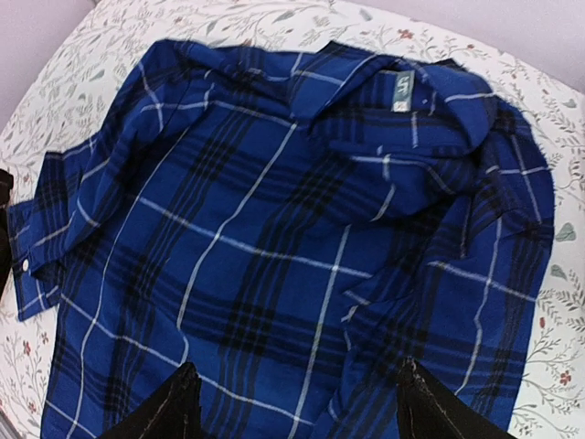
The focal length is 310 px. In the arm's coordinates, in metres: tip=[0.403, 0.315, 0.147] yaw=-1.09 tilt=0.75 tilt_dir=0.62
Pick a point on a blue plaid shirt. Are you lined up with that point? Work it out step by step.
Blue plaid shirt: at (267, 228)
Where the gripper would land, going straight down: (323, 340)
Offset right in the image ≈ -0.034 m
Offset up in the image ≈ 0.082 m
Image right, in the arm's axes = (cos(yaw), sin(yaw)) = (cos(-1.09), sin(-1.09)) = (0.462, -0.887)
Image up, in the arm's axes = (-sin(yaw), cos(yaw)) = (0.887, 0.462)
Move = offset right × image right + offset up × image up = -0.034 × (0.462, -0.887) + 0.082 × (0.887, 0.462) = (0.057, 0.068) m
New position = tip + move = (0.403, 0.315) + (0.057, 0.068) = (0.460, 0.383) m
Distance to move = √(0.057² + 0.068²) = 0.089 m
Lined up (within 0.02 m)? 0.089 ≥ 0.02, so no
